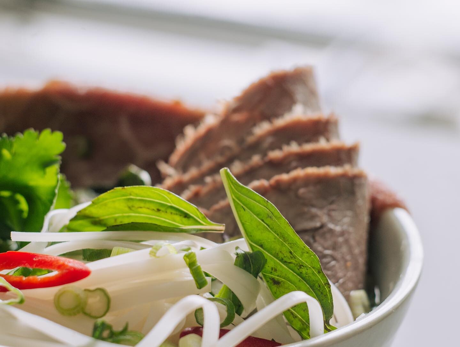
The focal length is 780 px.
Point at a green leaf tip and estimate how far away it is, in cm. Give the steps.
Location: (279, 251)
Edge pixels: (224, 167), (326, 327)
Size in pixels = sqrt((326 - 224)^2 + (327 - 167)^2) = 190 px
Physical size: about 5.3 cm
Distance = focal length * physical size / size in pixels = 780 * 5.3 / 190 = 21.8 cm
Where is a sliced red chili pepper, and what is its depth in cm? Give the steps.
Location: (243, 343)
Edge pixels: (183, 330), (281, 344)
Size in pixels = sqrt((281 - 183)^2 + (344 - 330)^2) = 99 px
Physical size: about 2.6 cm
Distance = focal length * physical size / size in pixels = 780 * 2.6 / 99 = 20.5 cm
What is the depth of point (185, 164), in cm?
32.8
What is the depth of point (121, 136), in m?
0.371
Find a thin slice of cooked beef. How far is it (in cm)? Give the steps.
Location: (262, 145)
Edge pixels: (162, 187), (334, 116)
Size in pixels = sqrt((334 - 162)^2 + (187 - 116)^2) = 186 px
Physical size: about 7.1 cm
Distance = focal length * physical size / size in pixels = 780 * 7.1 / 186 = 29.8 cm
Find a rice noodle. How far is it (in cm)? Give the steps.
Location: (109, 236)
Edge pixels: (11, 235), (215, 243)
Size in pixels = sqrt((215 - 11)^2 + (243 - 235)^2) = 204 px
Physical size: about 5.9 cm
Distance = focal length * physical size / size in pixels = 780 * 5.9 / 204 = 22.6 cm
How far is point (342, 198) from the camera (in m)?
0.268
